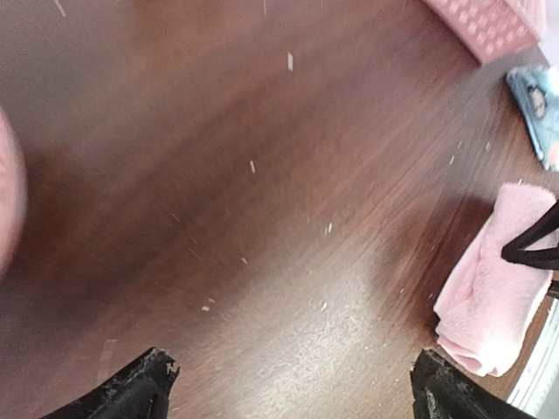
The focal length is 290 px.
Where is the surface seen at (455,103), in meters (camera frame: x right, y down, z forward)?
(0.155, -0.106, 0.227)

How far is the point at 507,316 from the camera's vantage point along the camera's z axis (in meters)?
0.156

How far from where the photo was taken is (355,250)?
0.180 m

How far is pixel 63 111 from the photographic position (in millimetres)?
132

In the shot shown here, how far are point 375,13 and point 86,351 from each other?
12.90 inches

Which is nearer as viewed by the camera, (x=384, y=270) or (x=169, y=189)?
(x=169, y=189)

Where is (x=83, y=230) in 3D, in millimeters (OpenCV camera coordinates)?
(-110, 7, 133)

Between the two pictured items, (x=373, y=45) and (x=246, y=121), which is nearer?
(x=246, y=121)

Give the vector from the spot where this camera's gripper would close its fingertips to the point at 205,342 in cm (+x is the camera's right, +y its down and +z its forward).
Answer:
(-4.6, 1.6, 5.6)

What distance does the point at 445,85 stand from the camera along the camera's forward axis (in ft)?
0.738

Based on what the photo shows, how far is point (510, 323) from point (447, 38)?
274 mm

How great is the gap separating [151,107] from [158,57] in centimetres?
3.6

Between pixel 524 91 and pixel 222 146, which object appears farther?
pixel 524 91

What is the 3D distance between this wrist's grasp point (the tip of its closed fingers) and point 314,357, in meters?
0.082

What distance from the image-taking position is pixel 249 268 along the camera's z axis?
0.524ft

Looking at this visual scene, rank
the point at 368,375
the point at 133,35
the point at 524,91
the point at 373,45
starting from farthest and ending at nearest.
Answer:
the point at 524,91, the point at 373,45, the point at 368,375, the point at 133,35

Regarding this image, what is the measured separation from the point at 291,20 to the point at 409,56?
0.354ft

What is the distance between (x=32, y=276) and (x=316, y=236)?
0.559 ft

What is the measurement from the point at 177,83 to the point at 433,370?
0.619 feet

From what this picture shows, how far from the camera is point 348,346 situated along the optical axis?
0.571 feet

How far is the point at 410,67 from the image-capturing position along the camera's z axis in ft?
0.697

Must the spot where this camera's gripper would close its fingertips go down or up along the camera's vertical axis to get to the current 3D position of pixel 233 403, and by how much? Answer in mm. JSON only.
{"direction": "down", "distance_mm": 57}

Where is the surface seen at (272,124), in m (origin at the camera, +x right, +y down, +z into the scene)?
(-0.008, -0.056, 0.171)

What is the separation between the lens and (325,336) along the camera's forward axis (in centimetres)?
17.0

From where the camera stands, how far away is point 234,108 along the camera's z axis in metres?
0.164

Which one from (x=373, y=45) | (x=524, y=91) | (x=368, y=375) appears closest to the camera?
(x=368, y=375)

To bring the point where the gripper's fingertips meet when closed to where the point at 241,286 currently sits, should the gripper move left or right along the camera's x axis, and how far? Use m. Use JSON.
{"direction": "left", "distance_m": 0.026}
